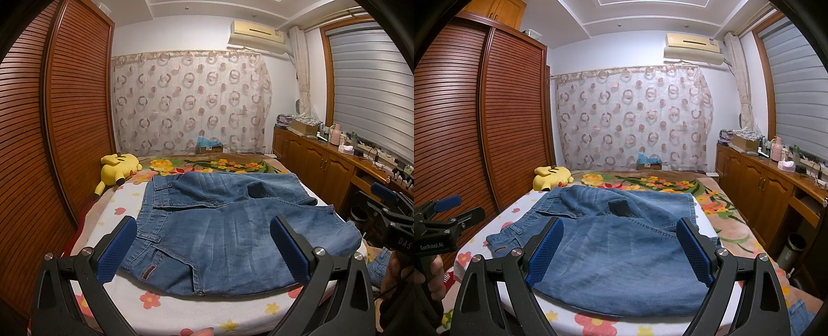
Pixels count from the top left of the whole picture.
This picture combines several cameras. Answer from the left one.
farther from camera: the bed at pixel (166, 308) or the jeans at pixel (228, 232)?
the jeans
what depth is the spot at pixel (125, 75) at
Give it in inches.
68.3 in
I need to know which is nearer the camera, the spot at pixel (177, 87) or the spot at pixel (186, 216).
the spot at pixel (186, 216)
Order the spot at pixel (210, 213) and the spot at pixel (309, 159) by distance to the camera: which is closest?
the spot at pixel (210, 213)
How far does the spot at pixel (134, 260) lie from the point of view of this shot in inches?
9.4 in
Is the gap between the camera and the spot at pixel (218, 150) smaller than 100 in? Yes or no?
yes
